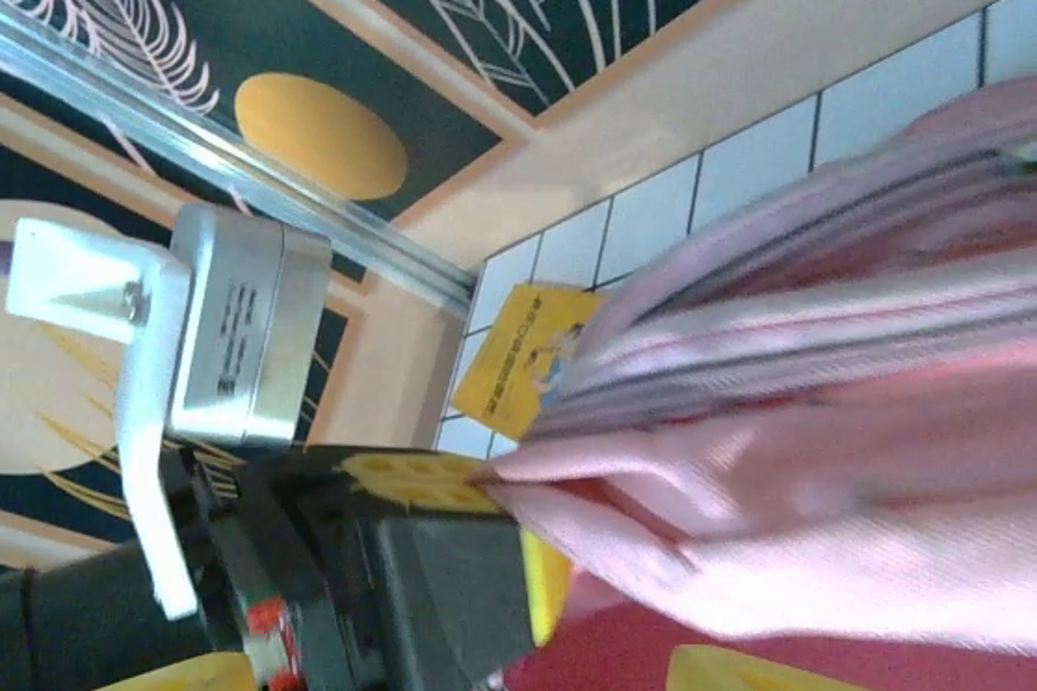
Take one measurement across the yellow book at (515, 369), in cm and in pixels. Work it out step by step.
True span ~ 14.4 cm
Edge pixels: (484, 425), (562, 287)
Span in the image = sqrt((562 - 484)**2 + (425 - 287)**2) = 159 px
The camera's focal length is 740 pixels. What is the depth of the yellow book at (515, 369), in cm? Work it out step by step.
Distance = focal length * true span / span in the image = 740 * 14.4 / 159 = 67.0 cm
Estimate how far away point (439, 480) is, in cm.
18.8
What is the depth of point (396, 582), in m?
0.157
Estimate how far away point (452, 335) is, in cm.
88.4
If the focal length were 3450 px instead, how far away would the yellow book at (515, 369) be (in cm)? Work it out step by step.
Distance = focal length * true span / span in the image = 3450 * 14.4 / 159 = 312.5 cm
